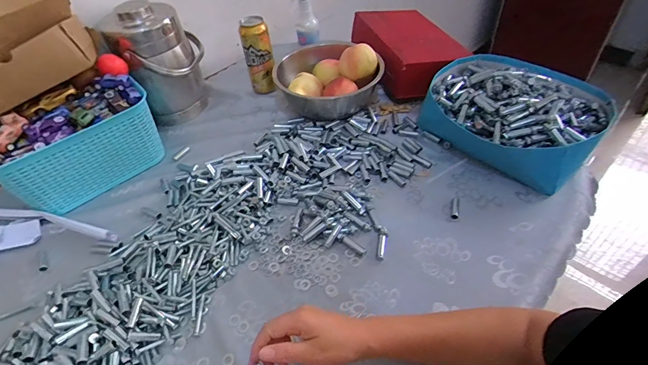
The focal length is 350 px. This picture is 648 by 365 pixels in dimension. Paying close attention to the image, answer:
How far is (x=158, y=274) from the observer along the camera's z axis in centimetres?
51.7

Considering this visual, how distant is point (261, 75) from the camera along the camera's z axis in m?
0.835

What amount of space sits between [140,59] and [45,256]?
0.390 meters

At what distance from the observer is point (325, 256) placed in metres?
0.547

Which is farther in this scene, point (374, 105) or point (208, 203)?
point (374, 105)

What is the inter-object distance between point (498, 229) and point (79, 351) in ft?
1.971

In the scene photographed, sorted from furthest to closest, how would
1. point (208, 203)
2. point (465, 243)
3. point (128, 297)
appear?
point (208, 203) > point (465, 243) > point (128, 297)

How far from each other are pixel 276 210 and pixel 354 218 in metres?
0.137

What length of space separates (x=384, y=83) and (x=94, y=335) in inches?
28.39

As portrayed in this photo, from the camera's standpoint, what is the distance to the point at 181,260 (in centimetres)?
53.2

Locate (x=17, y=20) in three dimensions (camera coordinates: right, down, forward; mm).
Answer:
(-455, -240, 526)

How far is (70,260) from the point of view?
573mm

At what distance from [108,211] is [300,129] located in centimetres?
39.0

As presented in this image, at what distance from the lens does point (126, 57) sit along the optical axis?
68.2 cm

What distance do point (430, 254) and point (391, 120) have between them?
1.109ft

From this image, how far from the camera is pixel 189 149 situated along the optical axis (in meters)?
0.736

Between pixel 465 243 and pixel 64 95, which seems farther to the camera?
pixel 64 95

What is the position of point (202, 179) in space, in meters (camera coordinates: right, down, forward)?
(-0.218, -0.005, 0.638)

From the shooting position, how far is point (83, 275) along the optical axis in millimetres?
552

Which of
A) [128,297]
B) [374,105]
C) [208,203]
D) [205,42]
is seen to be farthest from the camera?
[205,42]

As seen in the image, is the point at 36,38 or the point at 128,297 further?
the point at 36,38

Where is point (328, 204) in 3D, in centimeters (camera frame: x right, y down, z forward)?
(0.7, 3.6, 58.5)

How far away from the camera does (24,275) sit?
1.833 ft
